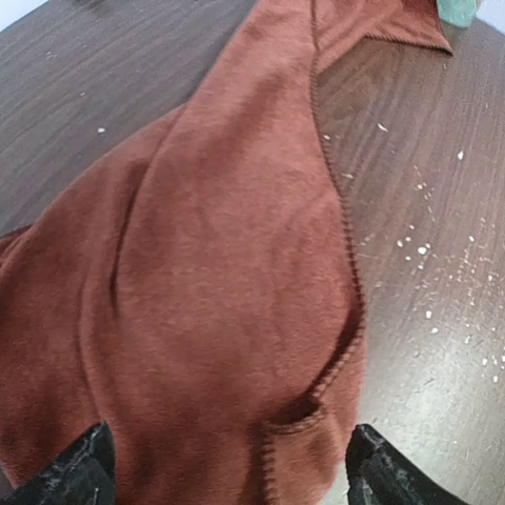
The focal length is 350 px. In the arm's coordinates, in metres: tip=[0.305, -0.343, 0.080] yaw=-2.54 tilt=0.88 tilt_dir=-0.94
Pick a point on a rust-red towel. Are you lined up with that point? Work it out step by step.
Rust-red towel: at (218, 263)
Where the gripper would land if lowered straight down: (233, 438)
Offset right in the image ≈ -0.009 m
Offset up in the image ≈ 0.089 m
Image right, in the arm's axes = (cos(yaw), sin(yaw)) = (cos(-2.54), sin(-2.54)) = (-0.824, -0.566)
Image up, in the arm's axes = (-sin(yaw), cos(yaw)) = (0.566, -0.824)
Move = offset right × image right + offset up × image up = -0.009 × (-0.824, -0.566) + 0.089 × (0.566, -0.824) = (0.058, -0.068) m
Goal = tip + move = (0.305, -0.343) + (0.058, -0.068) = (0.363, -0.411) m
Length of the move = √(0.058² + (-0.068)²) = 0.089 m
Lined up (within 0.02 m)? 0.089 ≥ 0.02, so no
